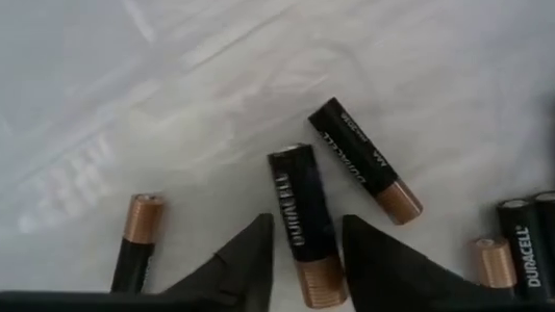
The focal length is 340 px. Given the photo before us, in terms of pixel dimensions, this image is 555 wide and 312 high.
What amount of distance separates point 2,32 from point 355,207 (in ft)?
0.388

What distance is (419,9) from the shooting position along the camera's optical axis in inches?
3.85

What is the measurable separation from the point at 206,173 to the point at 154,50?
39 mm

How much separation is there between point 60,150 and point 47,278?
0.043 meters

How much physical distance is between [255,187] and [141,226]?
3.5 centimetres

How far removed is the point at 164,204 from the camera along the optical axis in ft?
0.334

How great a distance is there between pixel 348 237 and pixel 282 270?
0.085ft

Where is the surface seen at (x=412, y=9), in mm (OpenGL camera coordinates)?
(38, 41, -98)

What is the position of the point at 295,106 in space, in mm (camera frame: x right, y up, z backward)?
(5, 14, -100)

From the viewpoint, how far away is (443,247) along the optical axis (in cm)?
10.4

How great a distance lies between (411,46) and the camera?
0.324 feet

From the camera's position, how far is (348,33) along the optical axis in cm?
9.9

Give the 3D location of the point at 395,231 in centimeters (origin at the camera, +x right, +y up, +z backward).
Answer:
(3.6, -2.3, -10.4)

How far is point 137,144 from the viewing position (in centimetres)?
10.2

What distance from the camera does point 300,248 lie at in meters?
0.095

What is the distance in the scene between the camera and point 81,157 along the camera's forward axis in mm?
102

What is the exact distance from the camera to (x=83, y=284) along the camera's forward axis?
4.17 inches

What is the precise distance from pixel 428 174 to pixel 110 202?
3.86 inches
